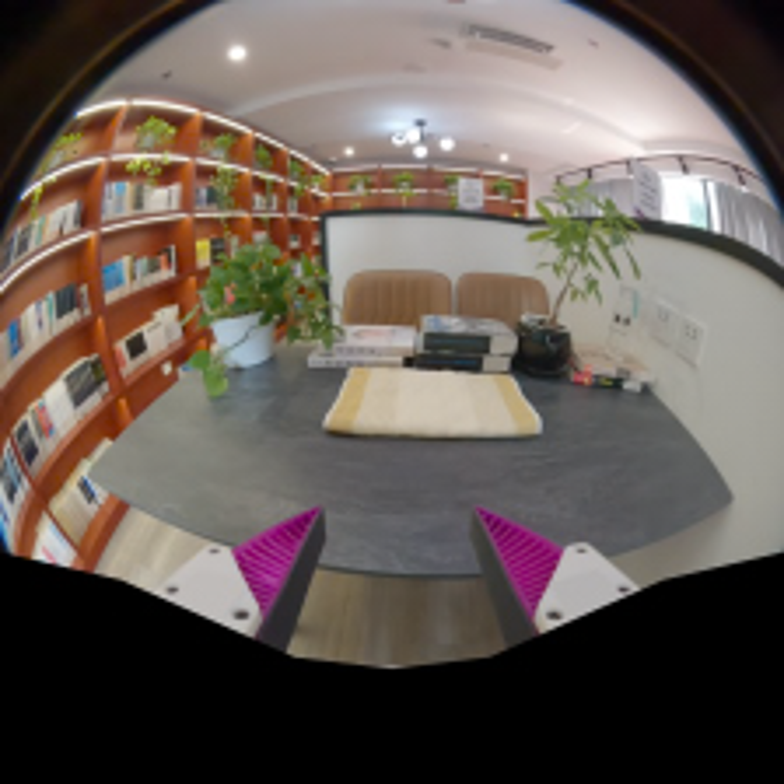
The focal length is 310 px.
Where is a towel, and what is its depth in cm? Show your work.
Pixel: (372, 400)
Edge pixels: (337, 402), (526, 402)
Size in pixels = 526 - 337 = 189 px
True size ≈ 33.3 cm
Distance from the camera = focal length * true size / size in pixels = 310 * 33.3 / 189 = 54.6 cm
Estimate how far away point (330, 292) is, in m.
1.686
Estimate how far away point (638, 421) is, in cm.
46.9
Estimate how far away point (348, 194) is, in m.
4.177
